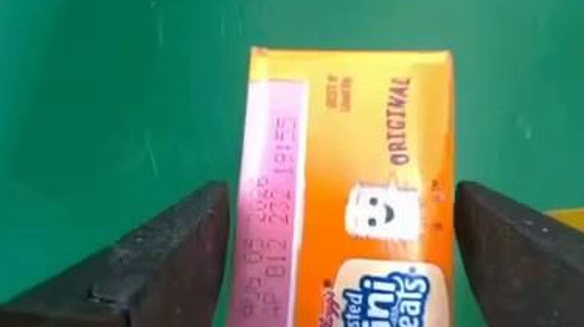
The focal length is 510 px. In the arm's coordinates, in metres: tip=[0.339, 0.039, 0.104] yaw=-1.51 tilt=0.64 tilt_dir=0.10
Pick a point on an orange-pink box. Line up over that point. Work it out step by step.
Orange-pink box: at (350, 225)
Where the gripper would land: (344, 202)
Gap right in the picture ≈ 0.000 m
Gap up in the picture ≈ -0.006 m
Picture right, in the arm's axes = (cos(yaw), sin(yaw)) = (cos(-1.51), sin(-1.51)) = (0.061, -0.998)
Picture up, in the arm's axes = (-sin(yaw), cos(yaw)) = (0.998, 0.061)
Move = gap right × picture right + gap up × picture up = 0.000 × (0.061, -0.998) + (-0.006) × (0.998, 0.061) = (-0.006, 0.000) m
Goal = tip + move = (0.339, 0.039) + (-0.006, 0.000) = (0.333, 0.039) m
Length of the move = √((-0.006)² + 0.000²) = 0.006 m
Lined up before moving (within 0.02 m)? 0.006 < 0.02, so yes
